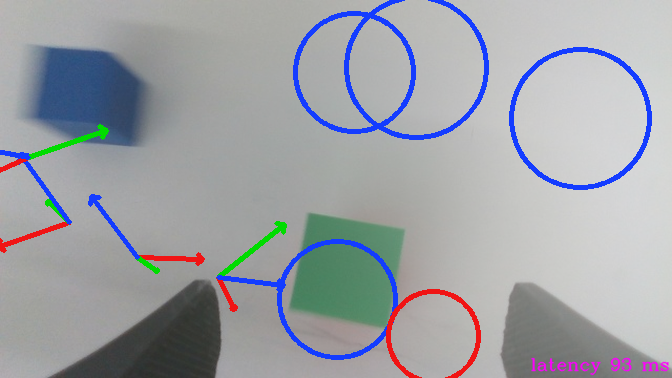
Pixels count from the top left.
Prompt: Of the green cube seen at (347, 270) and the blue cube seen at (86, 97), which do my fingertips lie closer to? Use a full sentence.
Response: In the comparison of the green cube seen at (347, 270) and the blue cube seen at (86, 97), the gripper's nearest is the green cube.

